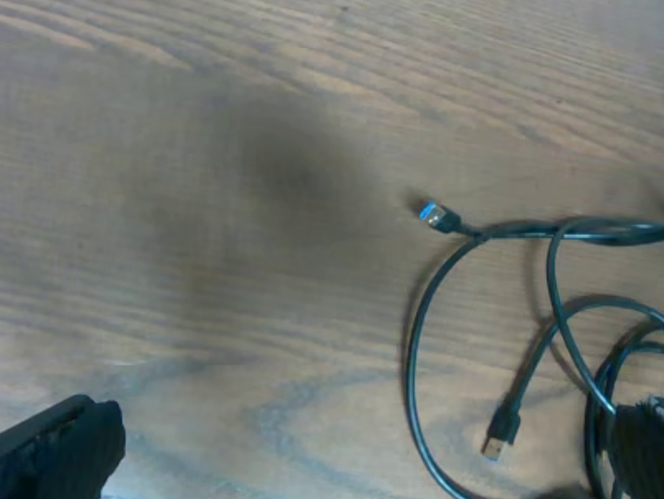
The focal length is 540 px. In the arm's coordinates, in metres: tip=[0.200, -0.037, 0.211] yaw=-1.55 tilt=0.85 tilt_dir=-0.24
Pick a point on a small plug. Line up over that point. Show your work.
Small plug: pixel (445, 222)
Going straight down, the gripper lands at: (253, 434)
Gap right in the image ≈ 0.119 m
Gap up in the image ≈ 0.140 m
Image right, in the arm's axes = (cos(yaw), sin(yaw)) = (cos(-1.55), sin(-1.55)) = (0.021, -1.000)
Image up, in the arm's axes = (-sin(yaw), cos(yaw)) = (1.000, 0.021)
Move = gap right × image right + gap up × image up = 0.119 × (0.021, -1.000) + 0.140 × (1.000, 0.021) = (0.142, -0.116) m
Target = tip + move = (0.200, -0.037) + (0.142, -0.116) = (0.342, -0.153) m
Length of the move = √(0.142² + (-0.116)²) = 0.183 m
Lined up already (within 0.02 m)? 0.183 ≥ 0.02, so no
